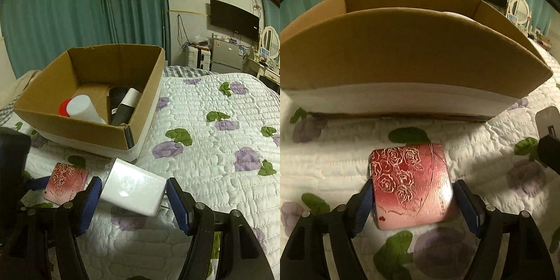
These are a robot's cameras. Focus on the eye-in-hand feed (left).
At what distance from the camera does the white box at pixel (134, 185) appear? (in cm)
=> Estimated at 10.1 centimeters.
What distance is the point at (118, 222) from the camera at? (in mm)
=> Roughly 139 millimeters.
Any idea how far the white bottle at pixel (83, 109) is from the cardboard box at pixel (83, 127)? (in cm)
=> Straight line: 2.5 centimeters.
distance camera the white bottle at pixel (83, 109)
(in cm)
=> Its depth is about 13.8 centimeters.
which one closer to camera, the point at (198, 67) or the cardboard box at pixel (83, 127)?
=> The cardboard box at pixel (83, 127) is in front.
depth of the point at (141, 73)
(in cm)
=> Roughly 25.5 centimeters.
